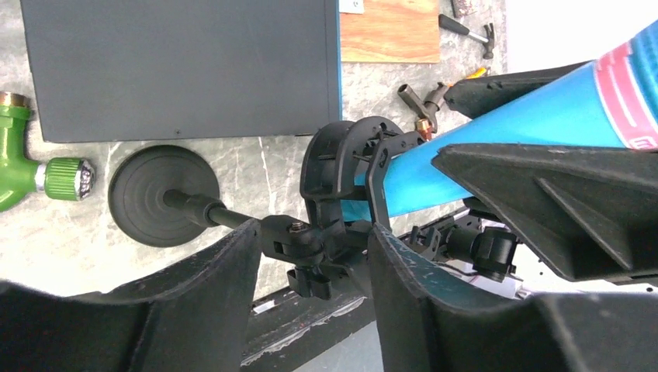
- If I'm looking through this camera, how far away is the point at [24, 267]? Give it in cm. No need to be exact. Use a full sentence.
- The distance between the lens and the point at [24, 267] is 30 cm.
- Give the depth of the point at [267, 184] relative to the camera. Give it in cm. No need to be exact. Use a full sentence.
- The point at [267, 184] is at a depth of 43 cm.
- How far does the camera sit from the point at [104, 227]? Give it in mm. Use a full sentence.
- The camera sees the point at [104, 227] at a depth of 337 mm.
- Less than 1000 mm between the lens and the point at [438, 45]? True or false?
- true
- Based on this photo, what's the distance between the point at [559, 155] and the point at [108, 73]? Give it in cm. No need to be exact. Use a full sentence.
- The point at [559, 155] and the point at [108, 73] sit about 32 cm from each other.
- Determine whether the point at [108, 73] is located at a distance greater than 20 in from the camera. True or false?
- false
